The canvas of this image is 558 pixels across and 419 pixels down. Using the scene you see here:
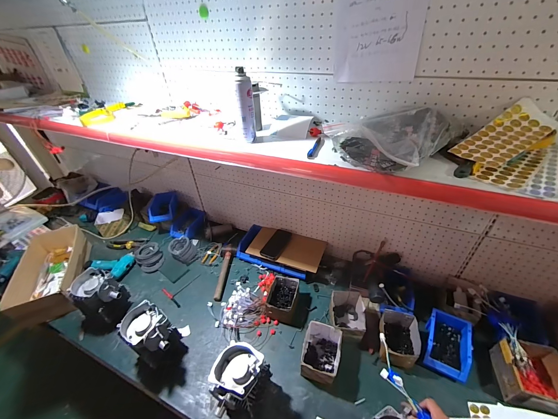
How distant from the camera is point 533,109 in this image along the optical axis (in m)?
0.59

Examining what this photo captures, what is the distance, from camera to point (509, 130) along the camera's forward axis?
58.0 cm

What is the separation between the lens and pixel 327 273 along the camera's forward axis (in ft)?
3.54

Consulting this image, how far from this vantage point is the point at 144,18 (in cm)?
88.3

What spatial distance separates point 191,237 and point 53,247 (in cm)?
61.8

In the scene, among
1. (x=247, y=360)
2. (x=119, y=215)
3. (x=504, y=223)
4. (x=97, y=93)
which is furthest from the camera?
(x=119, y=215)

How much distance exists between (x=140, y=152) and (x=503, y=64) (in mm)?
1330

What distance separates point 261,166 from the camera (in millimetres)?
686

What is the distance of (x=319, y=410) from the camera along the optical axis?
733 millimetres

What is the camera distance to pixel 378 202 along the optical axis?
0.91 m

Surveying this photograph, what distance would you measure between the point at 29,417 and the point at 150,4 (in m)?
1.81

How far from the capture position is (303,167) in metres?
0.62

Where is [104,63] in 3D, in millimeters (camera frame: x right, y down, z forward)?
(-816, -683, 1170)

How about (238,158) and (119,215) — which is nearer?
(238,158)

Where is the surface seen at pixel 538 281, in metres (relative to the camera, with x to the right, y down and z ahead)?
(0.866, 0.241, 0.835)

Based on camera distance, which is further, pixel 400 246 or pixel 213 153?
pixel 400 246

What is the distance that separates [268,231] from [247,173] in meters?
0.31

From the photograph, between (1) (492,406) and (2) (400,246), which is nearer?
(1) (492,406)

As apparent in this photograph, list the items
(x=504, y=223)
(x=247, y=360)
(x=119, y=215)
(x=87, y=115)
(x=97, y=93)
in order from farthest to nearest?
(x=119, y=215), (x=97, y=93), (x=87, y=115), (x=504, y=223), (x=247, y=360)

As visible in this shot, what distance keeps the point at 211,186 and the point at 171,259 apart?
407mm

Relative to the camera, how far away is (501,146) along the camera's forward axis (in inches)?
21.49

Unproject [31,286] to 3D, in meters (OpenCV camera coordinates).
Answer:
(-1.022, 0.318, 1.035)

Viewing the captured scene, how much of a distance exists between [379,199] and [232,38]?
0.73 meters
